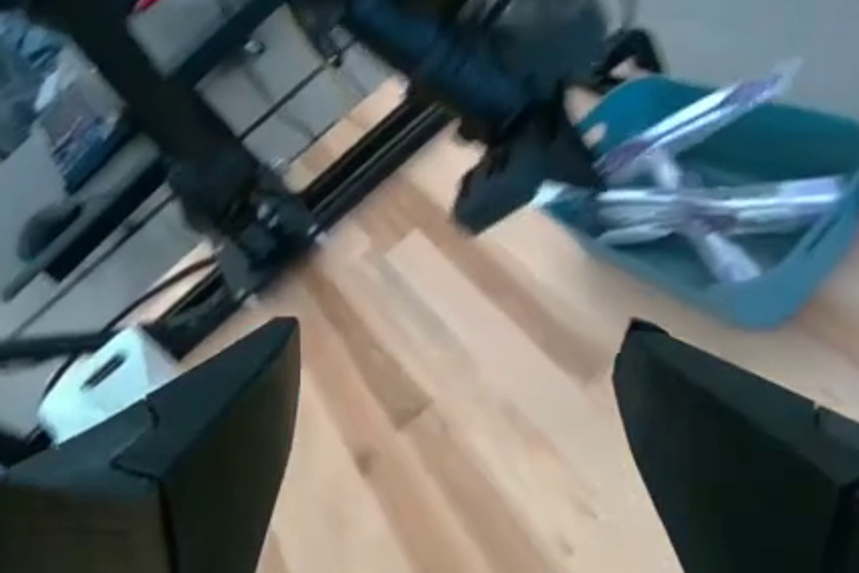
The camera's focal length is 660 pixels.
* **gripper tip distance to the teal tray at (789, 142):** 44.2 cm
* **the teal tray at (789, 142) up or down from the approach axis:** down
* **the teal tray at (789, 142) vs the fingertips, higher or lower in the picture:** higher
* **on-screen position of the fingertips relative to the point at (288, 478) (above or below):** above
